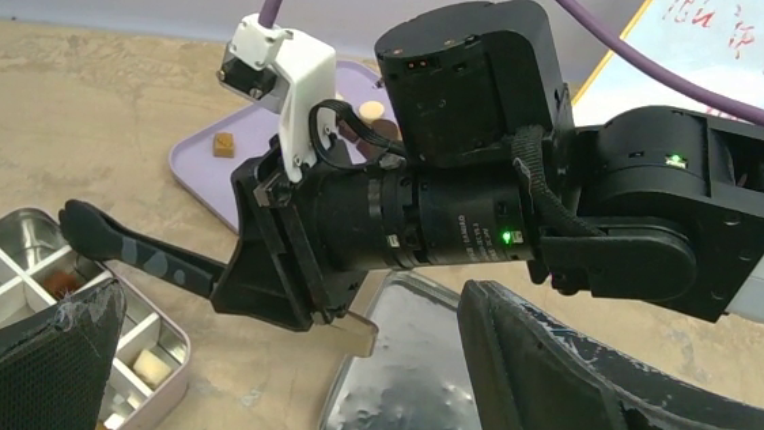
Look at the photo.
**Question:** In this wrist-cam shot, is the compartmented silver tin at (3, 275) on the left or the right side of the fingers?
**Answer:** Going by the photo, left.

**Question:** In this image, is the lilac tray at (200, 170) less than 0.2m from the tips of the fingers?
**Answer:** no

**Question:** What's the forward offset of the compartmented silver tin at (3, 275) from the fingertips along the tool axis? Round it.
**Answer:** Looks like 16cm.

